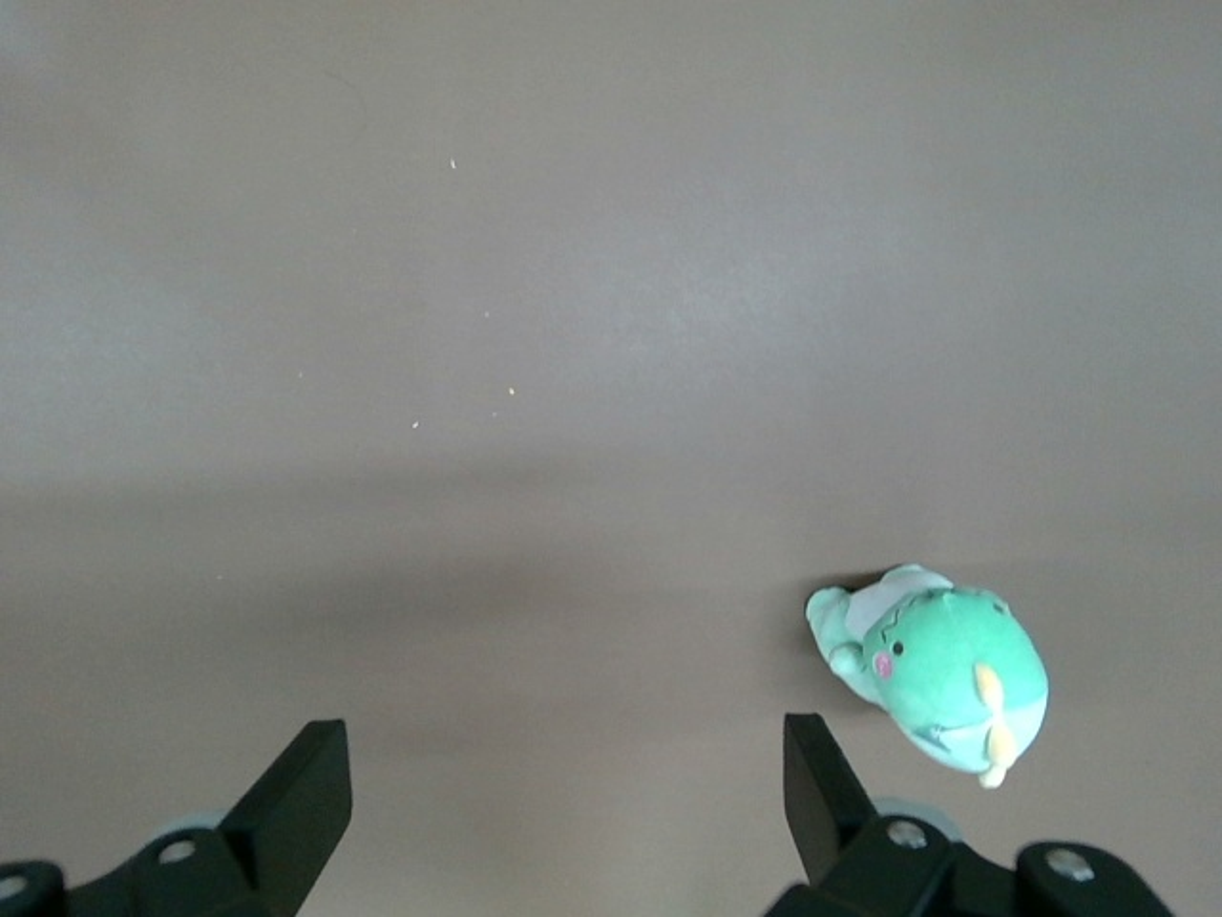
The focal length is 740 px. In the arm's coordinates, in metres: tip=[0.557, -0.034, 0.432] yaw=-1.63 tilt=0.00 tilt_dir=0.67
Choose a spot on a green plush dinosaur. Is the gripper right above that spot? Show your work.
Green plush dinosaur: at (936, 673)
Where the gripper would land: (598, 475)
Error right in the picture ≈ 0.203 m
Error up in the picture ≈ -0.099 m
Picture right, in the arm's axes = (cos(yaw), sin(yaw)) = (cos(-1.63), sin(-1.63)) = (-0.059, -0.998)
Picture up, in the arm's axes = (-sin(yaw), cos(yaw)) = (0.998, -0.059)
Move = error right × picture right + error up × picture up = 0.203 × (-0.059, -0.998) + (-0.099) × (0.998, -0.059) = (-0.111, -0.197) m
New position = tip + move = (0.557, -0.034) + (-0.111, -0.197) = (0.446, -0.231) m
Distance to move = √((-0.111)² + (-0.197)²) = 0.226 m
Lined up (within 0.02 m)? 0.226 ≥ 0.02, so no
